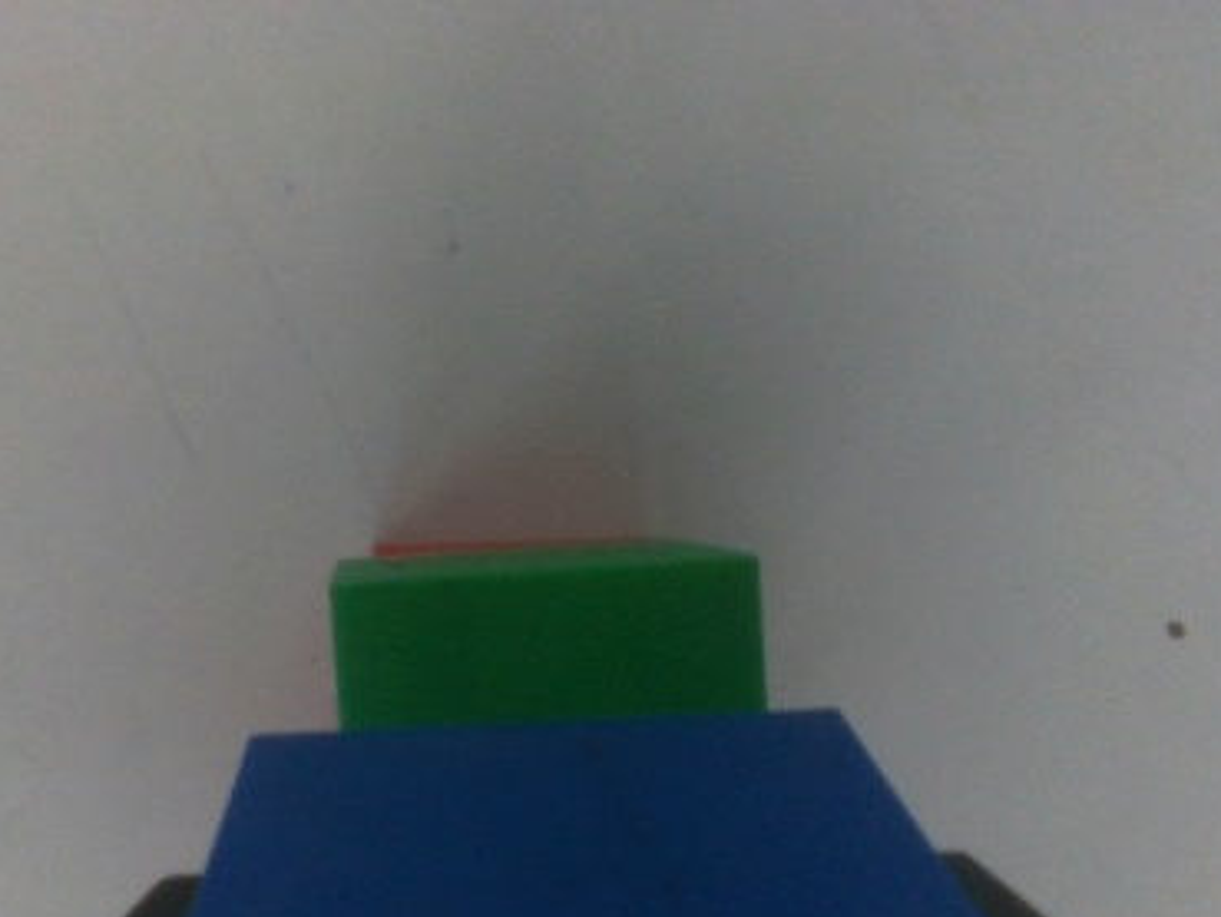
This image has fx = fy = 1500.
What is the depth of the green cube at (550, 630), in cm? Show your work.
True size ~ 4.8 cm
Edges: (336, 640), (762, 622)
Apparent size = sqrt((762 - 336)**2 + (640 - 622)**2) = 426 px
Depth = focal length * true size / apparent size = 1500 * 4.8 / 426 = 16.9 cm
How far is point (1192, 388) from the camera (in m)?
0.27
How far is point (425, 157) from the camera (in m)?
0.26
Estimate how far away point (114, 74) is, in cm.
24.9
